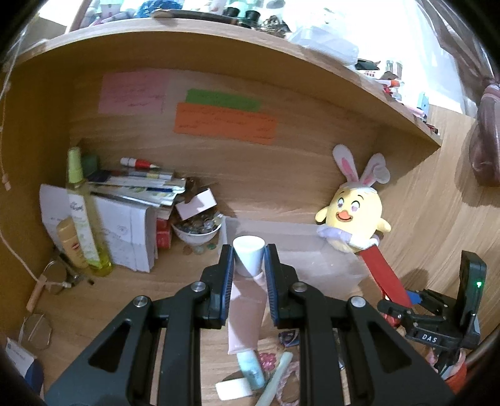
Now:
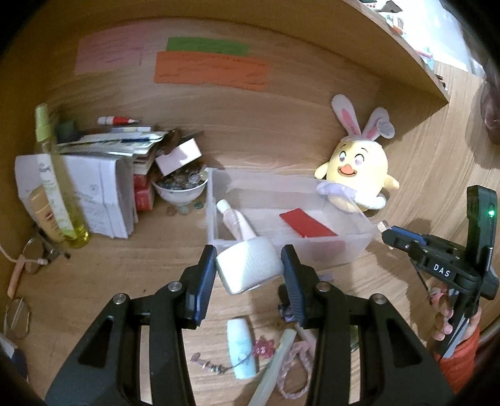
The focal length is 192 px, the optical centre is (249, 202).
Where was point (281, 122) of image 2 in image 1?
[286, 172]
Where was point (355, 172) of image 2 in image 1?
[351, 217]
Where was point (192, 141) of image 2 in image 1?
[208, 191]
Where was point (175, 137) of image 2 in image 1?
[194, 187]
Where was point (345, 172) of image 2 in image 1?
[342, 217]
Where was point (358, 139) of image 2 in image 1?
[355, 186]
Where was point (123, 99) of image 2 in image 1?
[145, 143]
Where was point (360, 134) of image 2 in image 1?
[358, 180]
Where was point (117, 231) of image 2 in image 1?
[140, 266]
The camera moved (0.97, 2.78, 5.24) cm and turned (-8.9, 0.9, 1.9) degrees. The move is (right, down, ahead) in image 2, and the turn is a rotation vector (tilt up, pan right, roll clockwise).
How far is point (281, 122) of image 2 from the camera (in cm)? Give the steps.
In image 1: (286, 172)
Lens distortion: too large to triangulate
Depth by eye ≈ 38.1 cm
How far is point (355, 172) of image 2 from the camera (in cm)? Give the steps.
In image 1: (351, 217)
Lens distortion: too large to triangulate
Depth by eye ≈ 35.8 cm
